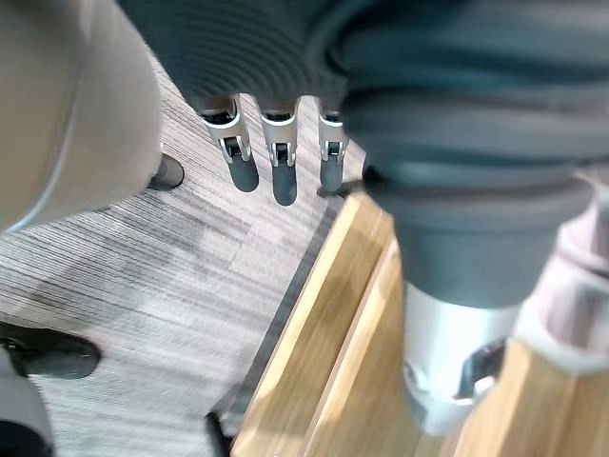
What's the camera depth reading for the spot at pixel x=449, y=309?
The depth is 6.3 centimeters.
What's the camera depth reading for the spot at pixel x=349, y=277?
The depth is 56.6 centimeters.
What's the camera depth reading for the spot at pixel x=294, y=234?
The depth is 62.7 centimeters.
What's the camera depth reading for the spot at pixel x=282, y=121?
The depth is 12.9 centimeters.
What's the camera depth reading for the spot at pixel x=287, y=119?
The depth is 13.0 centimeters.
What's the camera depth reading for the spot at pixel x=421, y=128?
The depth is 4.6 centimeters.
